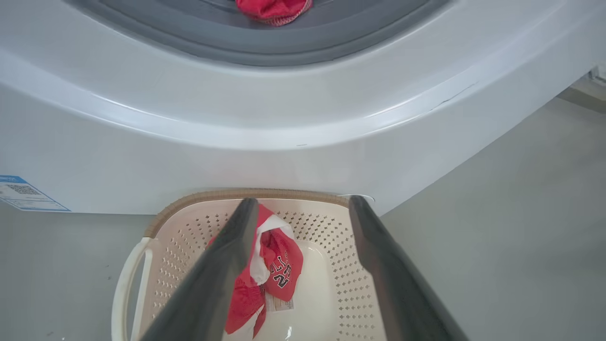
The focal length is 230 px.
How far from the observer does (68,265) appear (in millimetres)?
332

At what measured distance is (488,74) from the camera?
0.199 m

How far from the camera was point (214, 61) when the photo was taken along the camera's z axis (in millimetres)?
185

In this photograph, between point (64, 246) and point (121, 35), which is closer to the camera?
point (121, 35)

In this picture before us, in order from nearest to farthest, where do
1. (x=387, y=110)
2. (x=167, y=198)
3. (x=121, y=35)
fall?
(x=121, y=35) < (x=387, y=110) < (x=167, y=198)

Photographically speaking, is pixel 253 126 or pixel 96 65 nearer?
pixel 96 65

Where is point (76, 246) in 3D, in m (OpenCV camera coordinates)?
(-0.359, 0.100, 0.345)

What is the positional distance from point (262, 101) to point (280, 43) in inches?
2.31

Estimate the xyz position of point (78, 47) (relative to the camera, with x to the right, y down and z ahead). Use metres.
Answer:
(-0.167, -0.101, 0.159)

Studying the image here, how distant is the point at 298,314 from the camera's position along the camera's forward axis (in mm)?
385

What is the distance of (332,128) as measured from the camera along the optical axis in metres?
0.253

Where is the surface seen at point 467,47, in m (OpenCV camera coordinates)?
(0.138, -0.116, 0.188)

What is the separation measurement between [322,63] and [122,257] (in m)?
0.411

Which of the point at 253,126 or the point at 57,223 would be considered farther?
the point at 57,223

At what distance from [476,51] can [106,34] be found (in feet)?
0.954

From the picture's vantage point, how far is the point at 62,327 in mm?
296

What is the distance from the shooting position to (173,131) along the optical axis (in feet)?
0.754

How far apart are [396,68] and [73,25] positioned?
0.250m

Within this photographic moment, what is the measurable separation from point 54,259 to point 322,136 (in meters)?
0.441

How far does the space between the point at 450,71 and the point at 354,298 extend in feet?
0.942

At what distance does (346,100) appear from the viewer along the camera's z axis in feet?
0.759

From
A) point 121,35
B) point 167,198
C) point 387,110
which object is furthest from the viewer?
point 167,198

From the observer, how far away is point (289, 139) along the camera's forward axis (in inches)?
10.16
